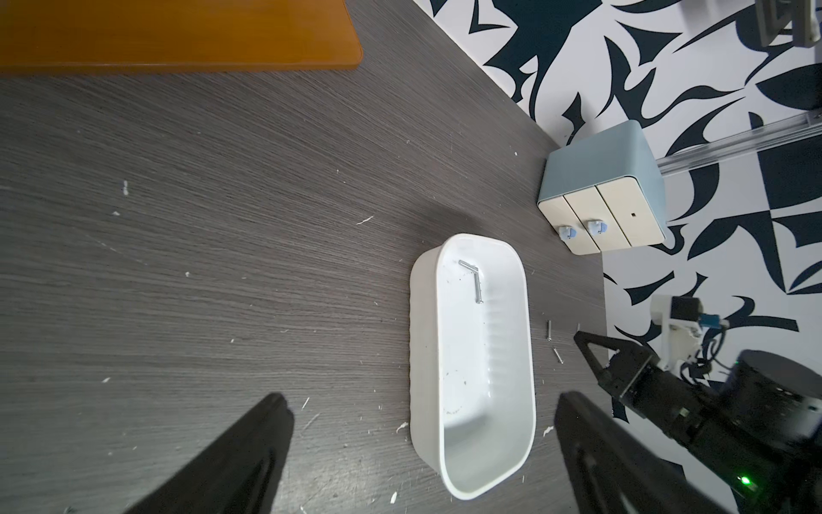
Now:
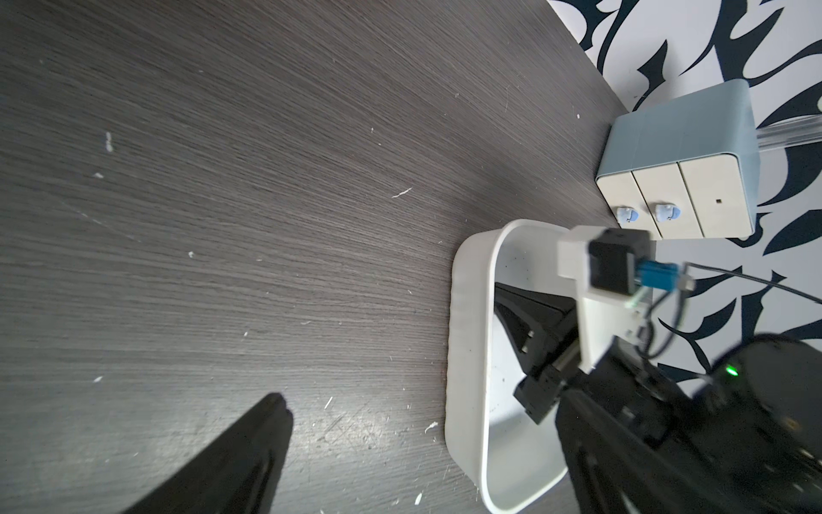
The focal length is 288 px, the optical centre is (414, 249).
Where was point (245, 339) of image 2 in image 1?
[232, 345]
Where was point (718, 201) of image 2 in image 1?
[633, 214]
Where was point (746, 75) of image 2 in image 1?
[644, 116]
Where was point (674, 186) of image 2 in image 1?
[598, 205]
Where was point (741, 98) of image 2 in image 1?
[635, 133]
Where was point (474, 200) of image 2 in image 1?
[428, 224]
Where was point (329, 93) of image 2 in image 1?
[301, 144]
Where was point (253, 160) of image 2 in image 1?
[239, 198]
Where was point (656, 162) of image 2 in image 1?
[580, 187]
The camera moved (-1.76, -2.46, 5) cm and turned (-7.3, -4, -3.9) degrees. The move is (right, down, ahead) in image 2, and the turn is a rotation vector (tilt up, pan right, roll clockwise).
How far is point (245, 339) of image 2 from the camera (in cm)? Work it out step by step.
Match in image 1: (232, 345)
Lens distortion: small
Without the rotation = (232, 345) rotated by (7.3, 4, 3.9) degrees = (259, 292)
Parallax in y = 292 - 339 = -47 px
Pixels from centre = 292 - 249 = 43 px
Depth = (focal length * move down - pixels from centre * move ahead) / parallax = (288 * (-2.46) - 43 * 5) / (-47) = (-708.48 - 215) / (-47) = -923.48 / (-47) = 19.6 cm
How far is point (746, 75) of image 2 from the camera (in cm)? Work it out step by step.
Match in image 1: (644, 116)
Lens distortion: small, but non-square pixels can throw off triangulation
Depth by eye: about 50.6 cm
